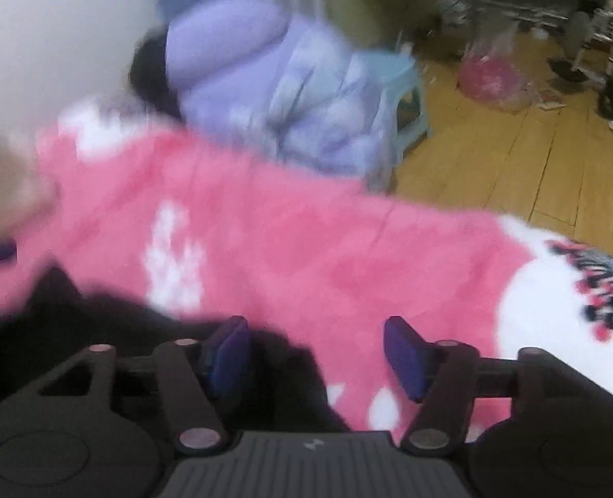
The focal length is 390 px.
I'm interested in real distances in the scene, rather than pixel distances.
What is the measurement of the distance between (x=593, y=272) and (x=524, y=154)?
3.525 ft

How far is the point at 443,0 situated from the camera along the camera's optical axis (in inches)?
73.35

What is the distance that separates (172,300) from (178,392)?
0.649ft

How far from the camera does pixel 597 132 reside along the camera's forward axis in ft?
3.676

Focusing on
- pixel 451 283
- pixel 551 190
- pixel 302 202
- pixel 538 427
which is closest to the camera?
pixel 538 427

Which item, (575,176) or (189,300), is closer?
(189,300)

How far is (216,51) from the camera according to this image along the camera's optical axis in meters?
0.590

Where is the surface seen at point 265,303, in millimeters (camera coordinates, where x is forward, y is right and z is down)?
(236, -25, 33)

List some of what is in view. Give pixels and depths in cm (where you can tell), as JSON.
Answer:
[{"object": "black garment", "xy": [109, 325]}, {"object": "light blue stool", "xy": [403, 90], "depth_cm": 102.6}]

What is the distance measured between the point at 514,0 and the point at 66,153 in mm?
2610

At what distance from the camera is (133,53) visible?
1.096 meters

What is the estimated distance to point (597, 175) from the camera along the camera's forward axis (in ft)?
3.195

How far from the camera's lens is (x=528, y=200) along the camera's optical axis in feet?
3.133

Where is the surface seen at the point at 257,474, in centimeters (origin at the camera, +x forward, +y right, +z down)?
(5.0, -0.7, 3.3)

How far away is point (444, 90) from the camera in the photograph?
143.9cm

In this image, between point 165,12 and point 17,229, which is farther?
point 165,12

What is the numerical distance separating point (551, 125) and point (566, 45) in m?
0.487

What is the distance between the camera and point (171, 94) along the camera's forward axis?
2.103 ft
